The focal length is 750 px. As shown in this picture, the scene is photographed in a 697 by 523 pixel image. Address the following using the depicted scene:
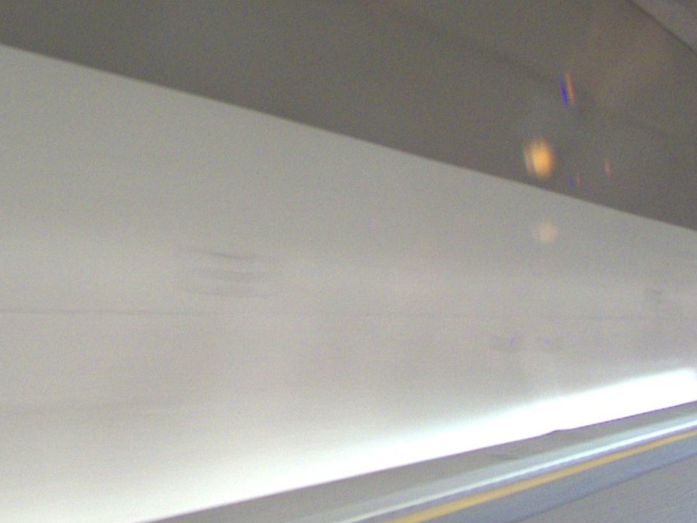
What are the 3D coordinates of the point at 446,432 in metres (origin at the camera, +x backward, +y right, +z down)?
(-7.89, 0.97, 1.69)

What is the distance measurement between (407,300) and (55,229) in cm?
408

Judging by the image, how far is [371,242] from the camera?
7.45 m

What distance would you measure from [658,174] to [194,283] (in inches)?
360

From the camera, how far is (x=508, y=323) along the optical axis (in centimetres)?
954

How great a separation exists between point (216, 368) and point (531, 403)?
4.99m

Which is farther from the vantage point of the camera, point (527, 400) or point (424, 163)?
point (527, 400)

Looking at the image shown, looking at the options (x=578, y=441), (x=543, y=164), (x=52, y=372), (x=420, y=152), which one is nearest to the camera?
(x=52, y=372)

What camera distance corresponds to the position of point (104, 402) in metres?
4.88

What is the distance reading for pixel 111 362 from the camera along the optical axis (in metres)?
4.99

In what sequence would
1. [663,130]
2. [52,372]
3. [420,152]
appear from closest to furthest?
[52,372] → [420,152] → [663,130]

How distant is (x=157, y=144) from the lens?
17.7 ft

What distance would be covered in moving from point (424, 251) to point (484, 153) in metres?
1.37

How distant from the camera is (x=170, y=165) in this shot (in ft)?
18.2

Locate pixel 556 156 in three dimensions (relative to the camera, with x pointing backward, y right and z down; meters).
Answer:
(-10.10, 2.53, -1.23)

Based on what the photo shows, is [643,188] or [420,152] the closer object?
[420,152]

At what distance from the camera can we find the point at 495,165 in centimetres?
904

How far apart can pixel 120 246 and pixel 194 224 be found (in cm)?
69

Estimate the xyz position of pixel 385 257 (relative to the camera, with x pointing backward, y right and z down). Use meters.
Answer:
(-7.67, 0.34, -0.04)

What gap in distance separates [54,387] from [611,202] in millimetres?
9099

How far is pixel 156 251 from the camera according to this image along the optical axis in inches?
215

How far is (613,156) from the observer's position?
11242 mm

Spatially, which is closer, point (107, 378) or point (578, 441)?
point (107, 378)
